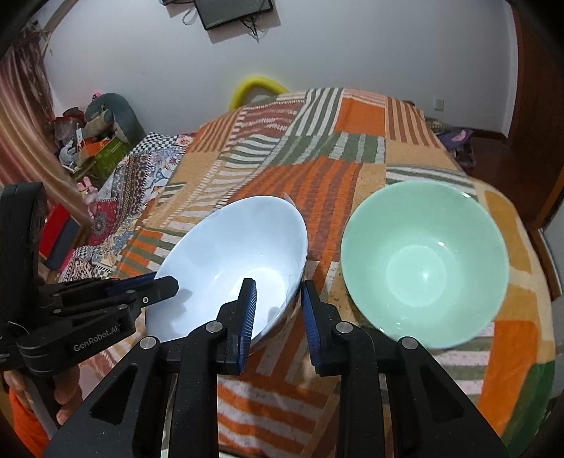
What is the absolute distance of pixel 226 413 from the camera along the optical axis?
137 mm

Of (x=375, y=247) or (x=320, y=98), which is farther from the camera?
(x=320, y=98)

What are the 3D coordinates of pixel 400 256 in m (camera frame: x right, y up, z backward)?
(0.118, -0.022, -0.183)

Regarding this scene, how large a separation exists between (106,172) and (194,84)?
0.809m

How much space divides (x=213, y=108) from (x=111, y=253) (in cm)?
113.6

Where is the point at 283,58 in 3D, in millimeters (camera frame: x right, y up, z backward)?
(45, 1018, -961)

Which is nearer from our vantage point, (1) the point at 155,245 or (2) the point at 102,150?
(1) the point at 155,245

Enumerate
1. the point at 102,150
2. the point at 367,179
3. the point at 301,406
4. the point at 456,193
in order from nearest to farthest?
1. the point at 301,406
2. the point at 456,193
3. the point at 367,179
4. the point at 102,150

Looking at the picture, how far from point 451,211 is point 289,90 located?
130.8 centimetres

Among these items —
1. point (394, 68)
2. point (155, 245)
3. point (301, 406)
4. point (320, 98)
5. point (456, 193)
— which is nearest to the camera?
point (301, 406)

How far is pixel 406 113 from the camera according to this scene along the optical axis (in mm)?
434

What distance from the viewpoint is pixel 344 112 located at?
1.476ft

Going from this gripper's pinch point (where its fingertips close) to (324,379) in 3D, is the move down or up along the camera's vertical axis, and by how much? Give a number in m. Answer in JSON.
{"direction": "down", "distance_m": 0.077}

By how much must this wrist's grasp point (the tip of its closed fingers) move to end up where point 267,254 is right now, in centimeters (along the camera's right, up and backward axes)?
(-0.9, 1.9, -5.7)

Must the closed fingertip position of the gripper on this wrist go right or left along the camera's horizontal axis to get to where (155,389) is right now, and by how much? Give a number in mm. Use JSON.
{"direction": "left", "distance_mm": 40}

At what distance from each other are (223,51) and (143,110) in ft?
2.365

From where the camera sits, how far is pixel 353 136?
376mm

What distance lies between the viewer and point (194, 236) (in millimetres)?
203

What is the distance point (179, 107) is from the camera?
1201mm

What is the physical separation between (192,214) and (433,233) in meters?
0.325

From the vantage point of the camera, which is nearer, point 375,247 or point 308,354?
point 308,354

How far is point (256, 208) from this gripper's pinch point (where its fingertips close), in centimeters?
8.9

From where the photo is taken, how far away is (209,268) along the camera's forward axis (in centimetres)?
20.6

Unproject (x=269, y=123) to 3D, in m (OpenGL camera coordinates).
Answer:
(-0.018, 0.281, -0.504)

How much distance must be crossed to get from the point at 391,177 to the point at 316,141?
21.0cm

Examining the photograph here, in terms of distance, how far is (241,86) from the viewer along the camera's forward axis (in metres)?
1.100

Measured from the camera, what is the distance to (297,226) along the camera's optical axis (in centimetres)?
14.6
